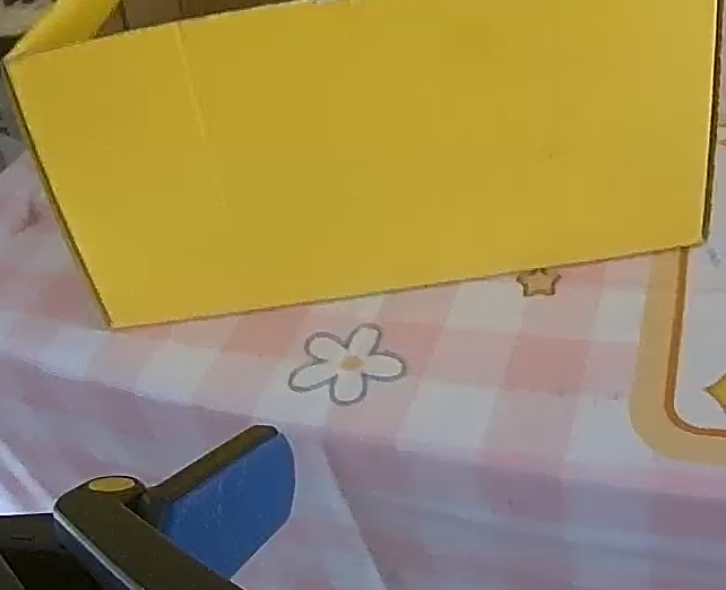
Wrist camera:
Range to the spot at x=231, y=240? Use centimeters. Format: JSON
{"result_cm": 30.4}
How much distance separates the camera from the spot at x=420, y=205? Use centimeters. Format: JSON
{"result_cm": 29.3}
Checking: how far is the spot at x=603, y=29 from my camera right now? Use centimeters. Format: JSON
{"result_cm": 24.9}
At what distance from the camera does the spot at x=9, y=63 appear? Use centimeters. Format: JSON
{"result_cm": 25.9}
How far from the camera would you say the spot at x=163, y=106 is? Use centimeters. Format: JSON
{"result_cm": 26.9}
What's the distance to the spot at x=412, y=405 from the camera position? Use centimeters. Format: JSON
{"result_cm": 27.6}
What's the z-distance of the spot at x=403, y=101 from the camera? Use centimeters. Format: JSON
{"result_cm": 26.7}
